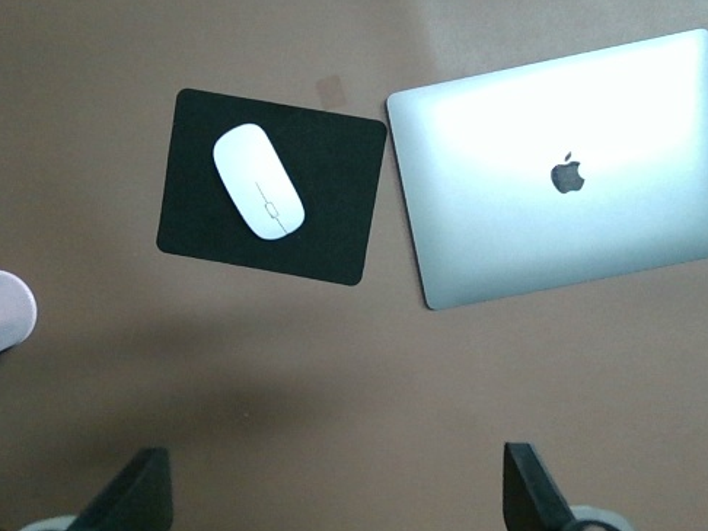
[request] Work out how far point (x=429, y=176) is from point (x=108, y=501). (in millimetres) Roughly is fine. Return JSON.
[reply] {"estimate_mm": 444}
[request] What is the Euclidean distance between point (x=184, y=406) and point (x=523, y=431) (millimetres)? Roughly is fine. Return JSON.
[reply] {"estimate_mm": 344}
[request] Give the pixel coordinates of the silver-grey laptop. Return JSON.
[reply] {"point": [568, 168]}
